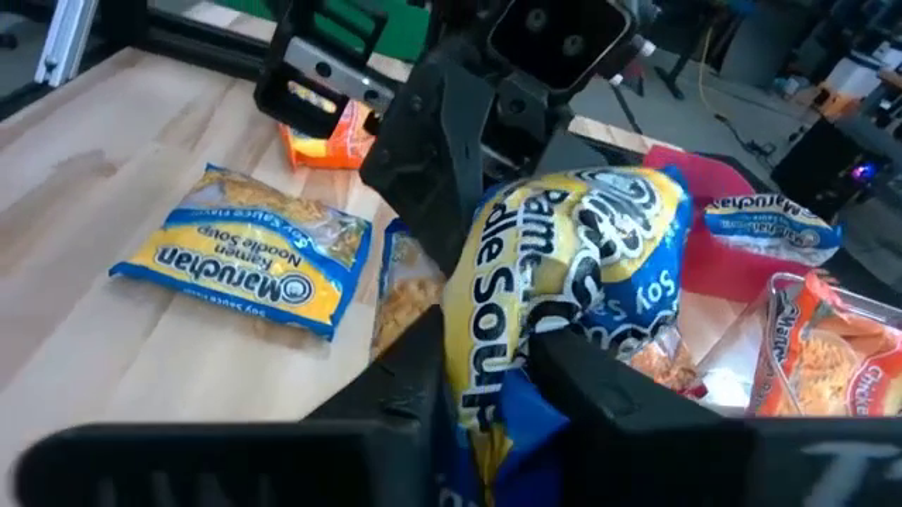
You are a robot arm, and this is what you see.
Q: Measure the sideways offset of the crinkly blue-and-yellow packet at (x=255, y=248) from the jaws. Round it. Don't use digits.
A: fourteen centimetres left
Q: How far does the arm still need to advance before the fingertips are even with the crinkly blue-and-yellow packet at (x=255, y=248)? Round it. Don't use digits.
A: eighteen centimetres
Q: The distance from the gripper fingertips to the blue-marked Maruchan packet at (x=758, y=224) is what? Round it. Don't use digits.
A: forty-three centimetres
